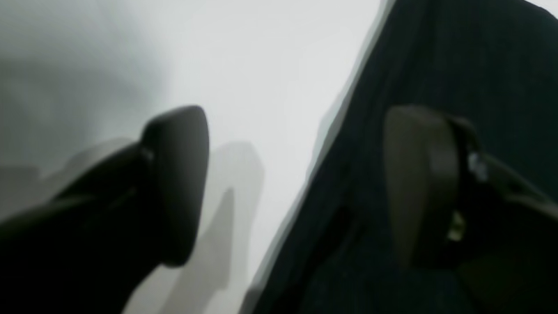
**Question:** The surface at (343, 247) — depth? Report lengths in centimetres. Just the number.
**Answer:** 20.1

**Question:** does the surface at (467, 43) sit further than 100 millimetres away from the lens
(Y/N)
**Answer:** Y.

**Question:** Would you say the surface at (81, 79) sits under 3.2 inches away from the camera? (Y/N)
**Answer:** N.

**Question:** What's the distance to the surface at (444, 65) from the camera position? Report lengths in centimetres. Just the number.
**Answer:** 21.1

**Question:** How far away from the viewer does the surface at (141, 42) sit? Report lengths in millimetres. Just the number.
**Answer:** 198

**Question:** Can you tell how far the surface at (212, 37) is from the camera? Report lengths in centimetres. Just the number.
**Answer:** 20.2

